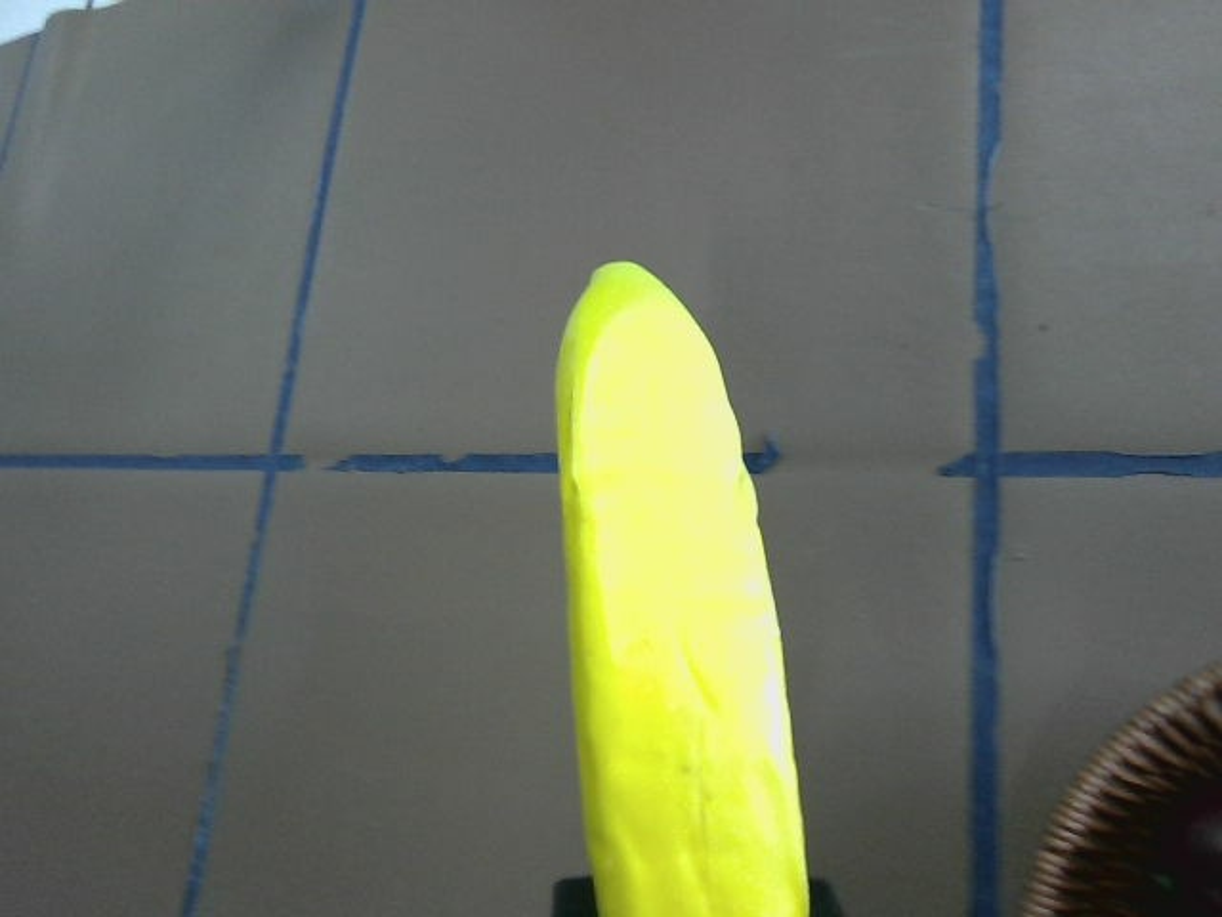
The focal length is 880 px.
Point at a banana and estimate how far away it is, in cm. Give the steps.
Pixel: (684, 744)
Edges: (570, 601), (768, 584)
Size in the image = √((768 − 570)² + (601 − 584)²) = 199 px
Real size ≈ 3.3 cm
Depth = focal length × real size ÷ size in the image = 880 × 3.3 ÷ 199 = 14.6 cm
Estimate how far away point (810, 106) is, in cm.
43.4
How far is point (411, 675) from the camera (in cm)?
45.3
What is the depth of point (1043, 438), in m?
0.35
